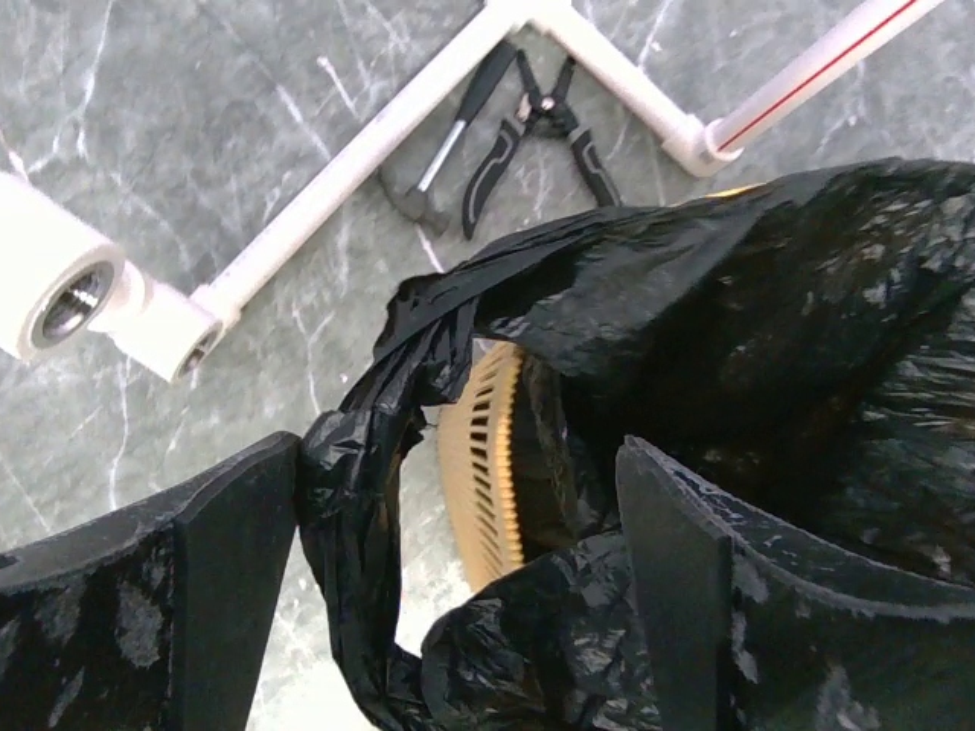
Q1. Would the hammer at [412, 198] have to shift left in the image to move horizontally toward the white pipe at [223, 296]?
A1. Yes

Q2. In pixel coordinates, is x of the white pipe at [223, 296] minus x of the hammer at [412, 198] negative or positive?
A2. Negative

